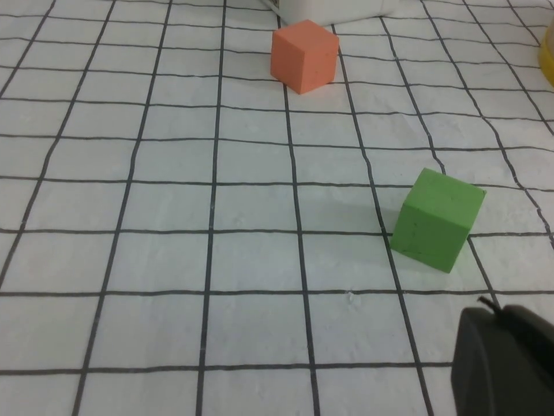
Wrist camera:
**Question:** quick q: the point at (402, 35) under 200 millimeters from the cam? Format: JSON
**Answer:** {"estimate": false}

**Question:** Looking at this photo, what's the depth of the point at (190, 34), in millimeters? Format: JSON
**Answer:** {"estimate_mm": 447}

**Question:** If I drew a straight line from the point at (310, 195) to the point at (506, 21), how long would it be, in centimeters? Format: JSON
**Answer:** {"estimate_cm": 35.6}

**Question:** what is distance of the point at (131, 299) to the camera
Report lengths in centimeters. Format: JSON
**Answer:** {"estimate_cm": 25.2}

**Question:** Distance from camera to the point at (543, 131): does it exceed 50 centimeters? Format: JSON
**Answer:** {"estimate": false}

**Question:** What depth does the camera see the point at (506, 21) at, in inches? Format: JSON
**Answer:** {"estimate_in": 20.9}

